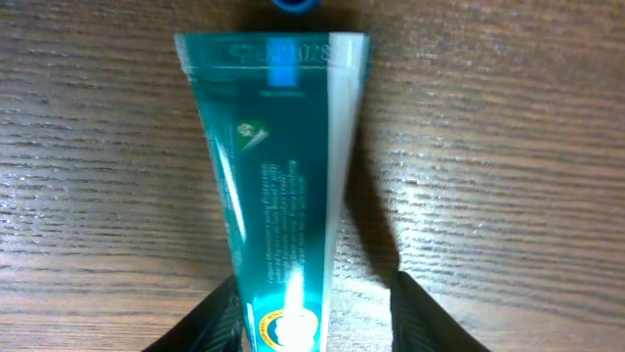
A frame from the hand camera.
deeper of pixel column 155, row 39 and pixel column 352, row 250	pixel column 352, row 250
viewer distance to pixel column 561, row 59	7.0 centimetres
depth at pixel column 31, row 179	7.5 centimetres
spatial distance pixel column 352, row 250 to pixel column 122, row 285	6.9 centimetres
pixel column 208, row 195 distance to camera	8.1 centimetres
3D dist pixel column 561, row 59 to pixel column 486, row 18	2.1 centimetres
